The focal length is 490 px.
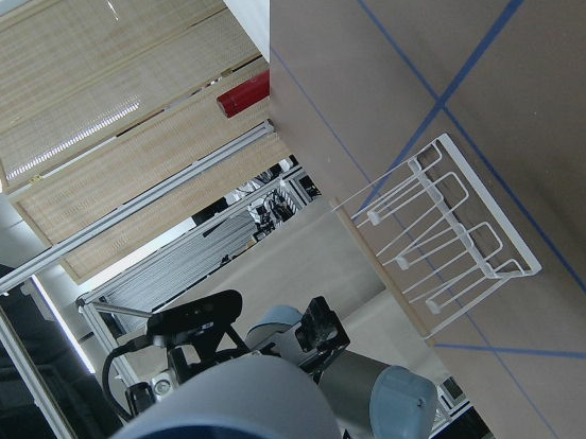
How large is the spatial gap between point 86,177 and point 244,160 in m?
0.58

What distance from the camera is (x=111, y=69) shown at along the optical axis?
191.0 centimetres

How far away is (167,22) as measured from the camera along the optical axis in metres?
1.94

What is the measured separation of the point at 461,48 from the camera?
0.50 m

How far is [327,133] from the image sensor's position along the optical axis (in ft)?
3.34

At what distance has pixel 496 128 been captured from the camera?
53.5 centimetres

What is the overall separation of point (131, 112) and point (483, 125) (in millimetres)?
1604

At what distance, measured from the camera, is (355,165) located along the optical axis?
970 millimetres

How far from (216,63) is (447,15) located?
1.56 meters

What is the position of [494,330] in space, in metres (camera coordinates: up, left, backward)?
(-0.197, -0.358, -0.858)

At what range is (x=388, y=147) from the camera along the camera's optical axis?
0.80 metres

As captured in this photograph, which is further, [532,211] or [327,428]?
[532,211]

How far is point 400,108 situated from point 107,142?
1.42 metres

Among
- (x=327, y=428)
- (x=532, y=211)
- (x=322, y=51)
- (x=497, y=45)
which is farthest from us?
(x=322, y=51)

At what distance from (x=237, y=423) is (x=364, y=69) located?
2.226 feet

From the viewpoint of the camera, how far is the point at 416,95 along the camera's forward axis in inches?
25.08

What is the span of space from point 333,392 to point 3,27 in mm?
1994

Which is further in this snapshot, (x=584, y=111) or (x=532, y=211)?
(x=532, y=211)

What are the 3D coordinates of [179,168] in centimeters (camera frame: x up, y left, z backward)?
(19.1, 42.0, -184.0)

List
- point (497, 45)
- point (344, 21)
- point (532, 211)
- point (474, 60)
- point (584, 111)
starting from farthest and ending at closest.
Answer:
point (344, 21)
point (532, 211)
point (474, 60)
point (497, 45)
point (584, 111)

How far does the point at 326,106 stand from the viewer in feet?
3.12

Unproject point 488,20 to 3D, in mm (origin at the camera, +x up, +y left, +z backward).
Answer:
(178, -175, -436)
